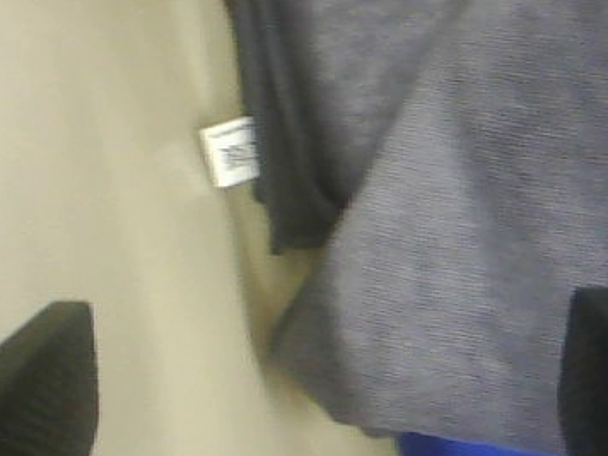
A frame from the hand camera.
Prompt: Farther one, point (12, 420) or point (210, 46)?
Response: point (210, 46)

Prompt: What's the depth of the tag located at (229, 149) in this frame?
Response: 36.4 centimetres

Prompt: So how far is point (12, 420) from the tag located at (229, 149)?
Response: 27.5 centimetres

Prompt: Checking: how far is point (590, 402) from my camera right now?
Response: 11.2 centimetres

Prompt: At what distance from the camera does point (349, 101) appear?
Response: 34.5 centimetres

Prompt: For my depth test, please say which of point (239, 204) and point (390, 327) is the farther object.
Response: point (239, 204)

